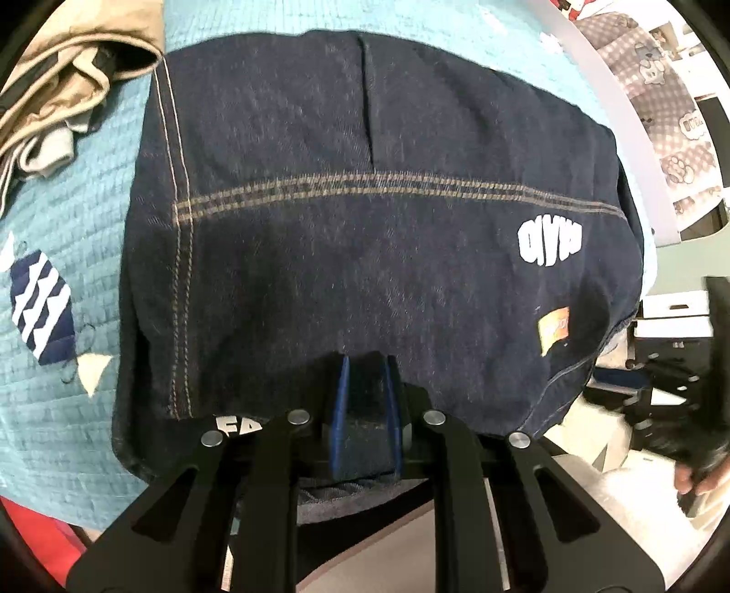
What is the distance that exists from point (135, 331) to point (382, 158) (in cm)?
14.2

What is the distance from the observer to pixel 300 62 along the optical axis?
0.104m

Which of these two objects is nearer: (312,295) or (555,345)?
(312,295)

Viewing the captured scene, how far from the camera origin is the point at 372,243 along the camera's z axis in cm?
12.4

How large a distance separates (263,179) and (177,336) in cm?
7.7

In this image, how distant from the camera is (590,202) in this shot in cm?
17.9

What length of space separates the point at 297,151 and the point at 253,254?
49 millimetres

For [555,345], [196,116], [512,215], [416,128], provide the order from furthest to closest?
[555,345]
[512,215]
[416,128]
[196,116]

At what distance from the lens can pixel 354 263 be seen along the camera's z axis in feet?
0.402

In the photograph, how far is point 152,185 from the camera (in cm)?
9.4

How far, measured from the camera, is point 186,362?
0.102 metres

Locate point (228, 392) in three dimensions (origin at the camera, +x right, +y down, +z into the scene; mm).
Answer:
(-62, 44, 109)

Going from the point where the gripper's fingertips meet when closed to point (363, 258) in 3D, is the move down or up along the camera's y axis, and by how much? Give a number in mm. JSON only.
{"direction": "up", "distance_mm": 51}

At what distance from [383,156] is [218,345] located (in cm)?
11.4

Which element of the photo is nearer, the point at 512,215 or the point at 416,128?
the point at 416,128

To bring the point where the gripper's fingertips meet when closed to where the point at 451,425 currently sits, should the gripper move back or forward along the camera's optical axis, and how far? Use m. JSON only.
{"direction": "back", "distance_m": 0.056}

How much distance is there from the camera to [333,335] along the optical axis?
0.122 m

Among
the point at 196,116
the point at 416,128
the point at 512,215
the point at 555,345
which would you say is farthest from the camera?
the point at 555,345

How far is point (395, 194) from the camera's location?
0.410ft

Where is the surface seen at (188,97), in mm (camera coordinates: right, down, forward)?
(-88, -98, 91)

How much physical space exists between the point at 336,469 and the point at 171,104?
0.169 meters

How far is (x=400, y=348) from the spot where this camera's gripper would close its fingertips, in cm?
1.9

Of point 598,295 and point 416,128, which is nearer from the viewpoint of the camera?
point 416,128

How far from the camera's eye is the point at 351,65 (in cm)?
11.1

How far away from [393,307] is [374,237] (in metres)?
0.033

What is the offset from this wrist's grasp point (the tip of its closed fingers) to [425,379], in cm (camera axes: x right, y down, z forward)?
(3.1, 0.9, 0.7)

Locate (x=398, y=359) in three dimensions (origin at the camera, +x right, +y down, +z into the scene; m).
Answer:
(0.016, 0.031, 0.132)
